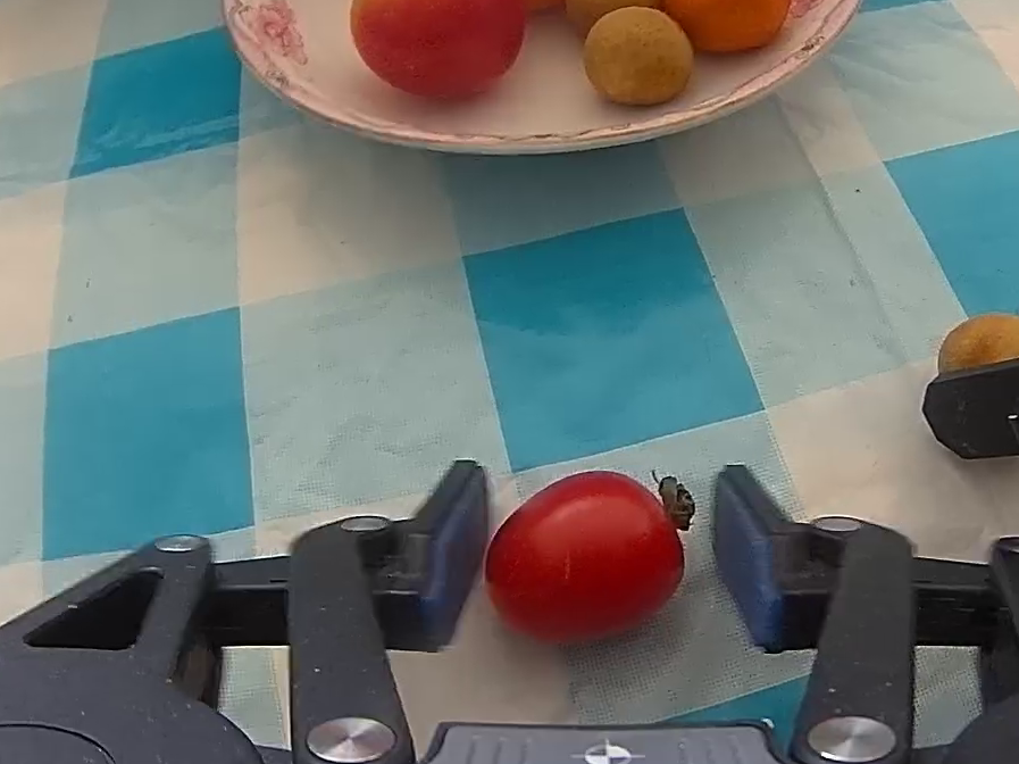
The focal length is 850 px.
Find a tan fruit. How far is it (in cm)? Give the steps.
Pixel: (637, 55)
Endpoints: (583, 56), (692, 56)
Size in pixels = 692 - 583 = 109 px
Actual size ≈ 2.7 cm
Distance = focal length * actual size / size in pixels = 850 * 2.7 / 109 = 21.1 cm
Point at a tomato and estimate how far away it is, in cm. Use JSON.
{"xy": [586, 557], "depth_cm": 13.6}
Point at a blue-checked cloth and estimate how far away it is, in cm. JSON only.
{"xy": [100, 300], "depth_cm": 19.5}
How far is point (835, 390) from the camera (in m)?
0.184
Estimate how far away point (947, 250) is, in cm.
20.3
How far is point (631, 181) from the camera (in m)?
0.216
